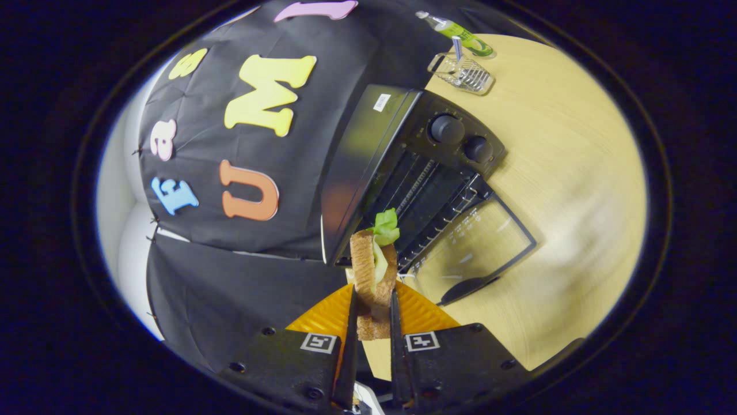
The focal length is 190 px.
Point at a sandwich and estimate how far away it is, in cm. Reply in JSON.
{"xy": [372, 248], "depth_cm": 13.1}
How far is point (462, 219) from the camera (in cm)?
31.1
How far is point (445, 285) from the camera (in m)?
0.307
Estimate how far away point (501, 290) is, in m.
0.214
